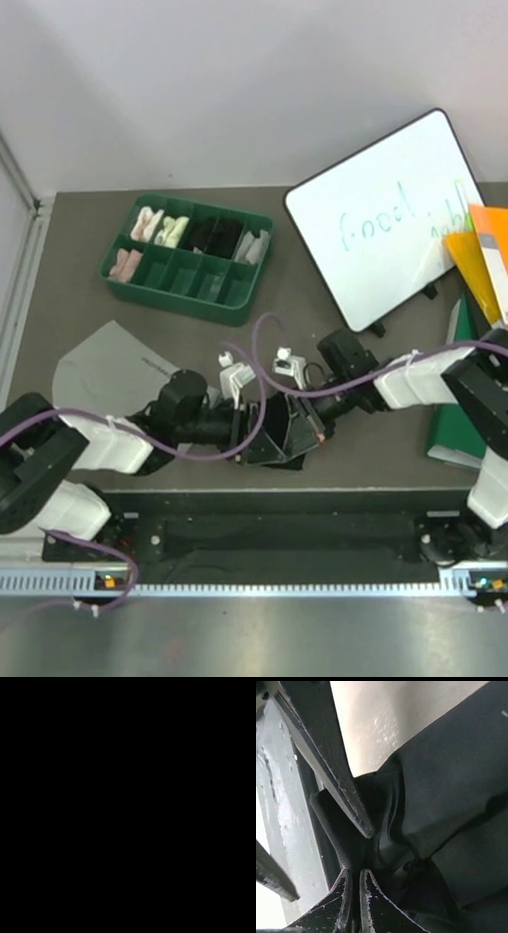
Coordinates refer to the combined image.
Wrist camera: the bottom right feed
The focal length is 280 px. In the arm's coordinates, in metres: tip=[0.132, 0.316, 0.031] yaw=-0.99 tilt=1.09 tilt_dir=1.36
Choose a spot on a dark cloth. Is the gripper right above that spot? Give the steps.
Dark cloth: pixel (495, 806)
Where the gripper would land: (358, 875)
Error right in the picture ≈ 0.065 m
Error up in the picture ≈ 0.040 m
Picture right, in the arm's axes = (cos(yaw), sin(yaw)) = (cos(-0.99), sin(-0.99)) = (0.549, -0.836)
Picture up, in the arm's axes = (-sin(yaw), cos(yaw)) = (0.836, 0.549)
Move = error right * picture right + error up * picture up = 0.065 * (0.549, -0.836) + 0.040 * (0.836, 0.549) = (0.069, -0.032) m
Goal = tip + move = (0.132, 0.316) + (0.069, -0.032) = (0.201, 0.284) m
Length of the move = sqrt(0.069^2 + (-0.032)^2) = 0.076 m
Lined up (within 0.02 m)? 0.076 >= 0.02, so no
